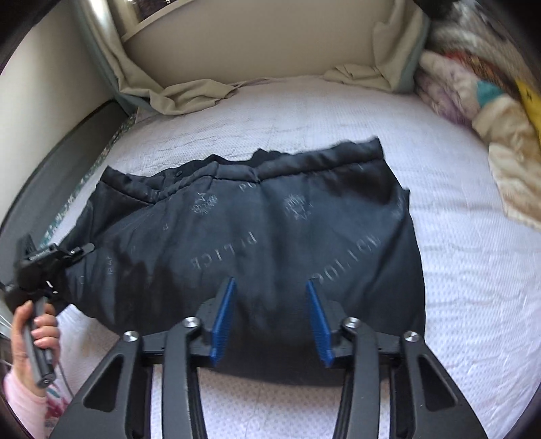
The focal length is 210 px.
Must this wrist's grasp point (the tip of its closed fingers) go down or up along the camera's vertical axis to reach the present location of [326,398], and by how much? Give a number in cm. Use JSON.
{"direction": "down", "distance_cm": 11.8}

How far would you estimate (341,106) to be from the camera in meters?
0.46

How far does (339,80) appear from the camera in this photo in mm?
582

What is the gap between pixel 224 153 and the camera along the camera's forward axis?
0.43 metres

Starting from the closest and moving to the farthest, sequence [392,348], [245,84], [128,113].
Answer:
[392,348]
[245,84]
[128,113]

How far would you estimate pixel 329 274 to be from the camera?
133 millimetres

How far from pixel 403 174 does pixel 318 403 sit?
1.083 feet

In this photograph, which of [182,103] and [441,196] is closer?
[441,196]

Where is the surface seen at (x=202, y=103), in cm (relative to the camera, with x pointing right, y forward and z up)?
(-24.7, 65.4, 48.4)

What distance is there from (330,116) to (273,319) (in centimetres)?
47.0

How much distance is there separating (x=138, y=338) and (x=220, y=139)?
0.49 m

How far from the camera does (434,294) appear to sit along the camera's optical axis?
0.17 meters

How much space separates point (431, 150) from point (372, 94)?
0.33 meters

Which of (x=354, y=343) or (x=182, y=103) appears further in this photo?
(x=182, y=103)

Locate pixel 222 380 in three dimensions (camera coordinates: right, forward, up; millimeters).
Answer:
(-47, 173, -156)

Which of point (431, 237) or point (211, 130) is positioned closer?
point (431, 237)

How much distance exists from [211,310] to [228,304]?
0.49 inches

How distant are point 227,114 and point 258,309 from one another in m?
0.60

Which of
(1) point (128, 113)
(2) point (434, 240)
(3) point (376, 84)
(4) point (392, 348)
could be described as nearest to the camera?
(4) point (392, 348)

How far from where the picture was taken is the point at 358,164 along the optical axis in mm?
164

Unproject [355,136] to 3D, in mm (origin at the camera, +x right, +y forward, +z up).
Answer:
(174, 356, 188)

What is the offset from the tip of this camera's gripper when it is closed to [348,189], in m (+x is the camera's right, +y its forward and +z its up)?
(0.069, 0.038, 0.072)

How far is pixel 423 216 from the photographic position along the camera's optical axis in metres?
0.23

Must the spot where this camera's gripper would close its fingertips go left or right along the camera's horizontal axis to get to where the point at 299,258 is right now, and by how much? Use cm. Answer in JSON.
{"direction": "right", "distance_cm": 2.2}

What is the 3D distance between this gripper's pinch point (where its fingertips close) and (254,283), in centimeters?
1.6

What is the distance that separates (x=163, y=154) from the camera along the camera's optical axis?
1.682ft

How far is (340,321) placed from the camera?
7.6cm
